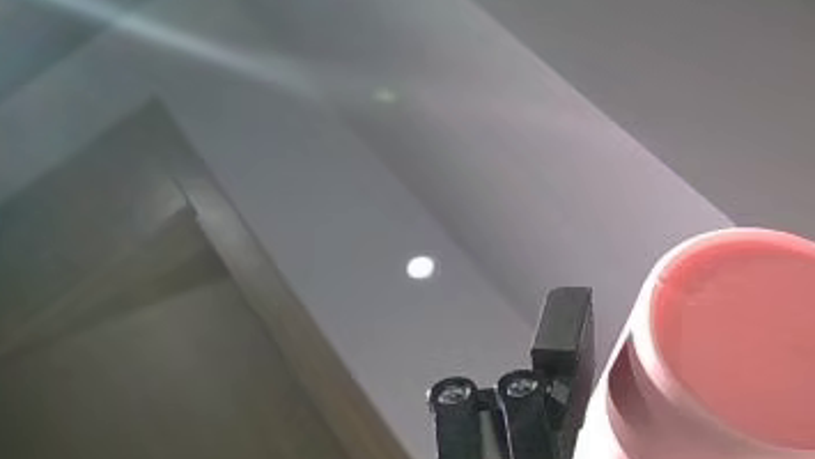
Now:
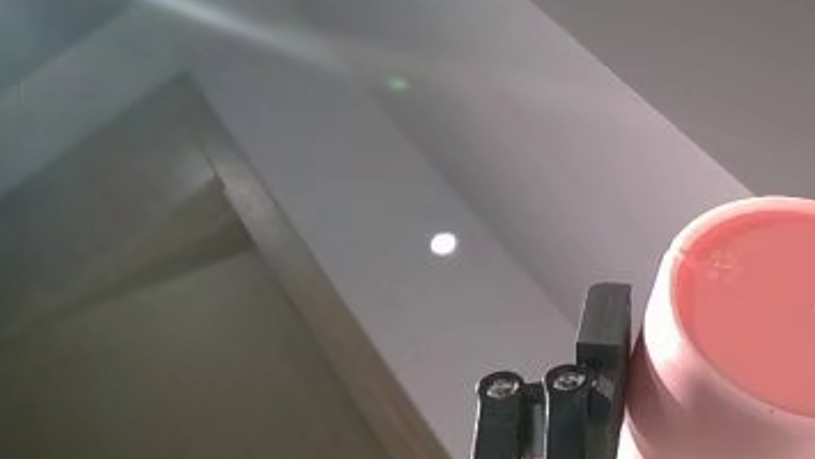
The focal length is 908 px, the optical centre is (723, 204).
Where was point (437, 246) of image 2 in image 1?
[414, 270]
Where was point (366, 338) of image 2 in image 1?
[341, 364]
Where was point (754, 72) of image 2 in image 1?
[725, 92]
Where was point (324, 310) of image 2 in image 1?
[299, 337]
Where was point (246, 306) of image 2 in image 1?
[220, 334]
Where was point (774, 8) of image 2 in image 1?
[745, 29]
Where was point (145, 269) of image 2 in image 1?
[116, 298]
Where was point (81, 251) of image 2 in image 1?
[50, 281]
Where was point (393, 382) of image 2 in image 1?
[370, 407]
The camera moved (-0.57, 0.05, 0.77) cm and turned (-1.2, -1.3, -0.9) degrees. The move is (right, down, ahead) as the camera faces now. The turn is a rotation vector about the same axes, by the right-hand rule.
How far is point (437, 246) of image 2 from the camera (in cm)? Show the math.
In image 1: (414, 270)
Lens distortion: small
With the camera's turn undone = (414, 270) rotated by (1.2, 1.3, 0.9) degrees = (436, 246)
Shift in x = 436 − 437 = -1 px, too small to triangulate
Estimated depth ≈ 142.2 cm
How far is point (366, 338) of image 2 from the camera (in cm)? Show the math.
In image 1: (341, 364)
Lens distortion: small
With the camera's turn undone = (341, 364) rotated by (1.2, 1.3, 0.9) degrees = (364, 337)
Shift in x = 364 − 366 = -2 px, too small to triangulate
Estimated depth ≈ 133.5 cm
